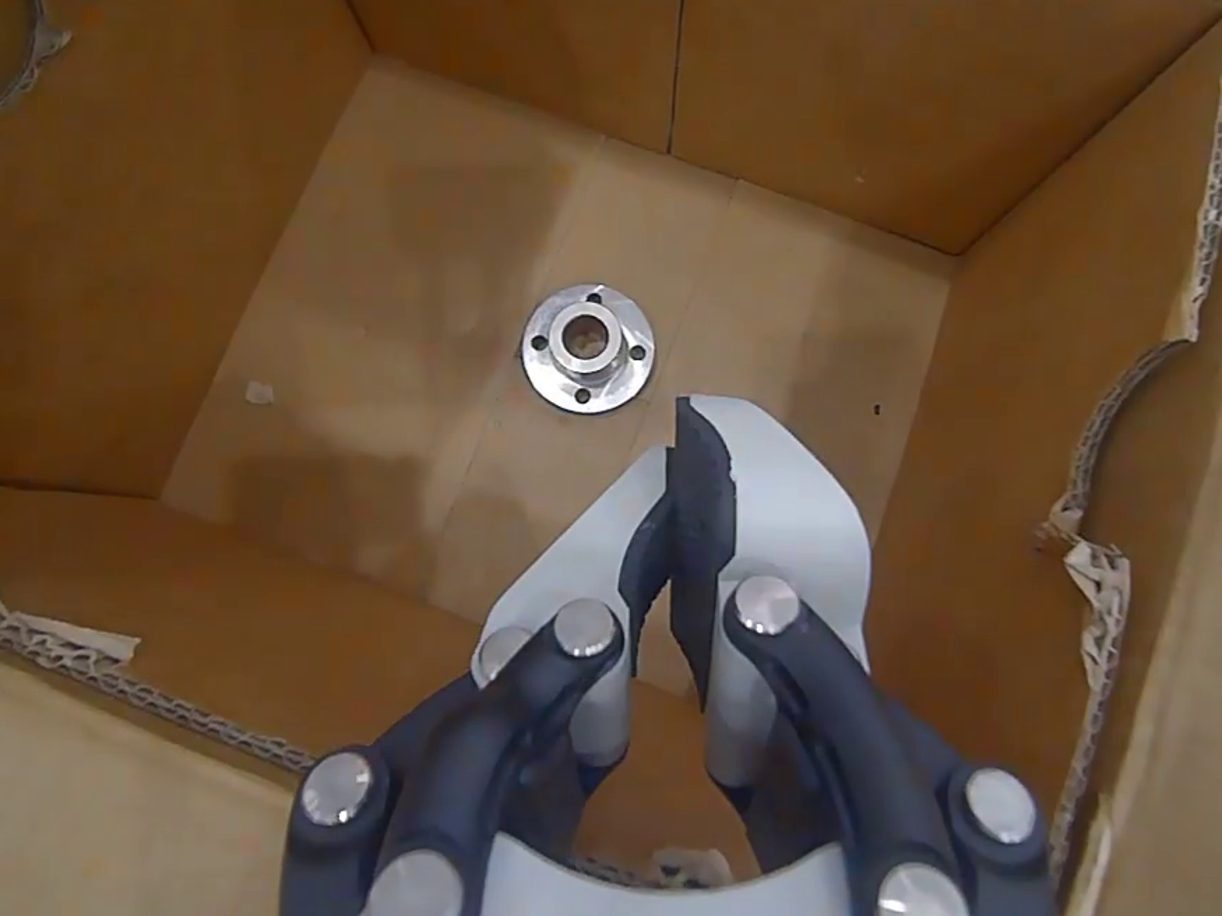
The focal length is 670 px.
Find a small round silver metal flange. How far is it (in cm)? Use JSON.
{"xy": [585, 349], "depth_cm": 29.0}
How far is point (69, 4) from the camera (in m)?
0.163
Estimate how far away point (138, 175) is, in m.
0.207
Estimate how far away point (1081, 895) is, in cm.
11.5
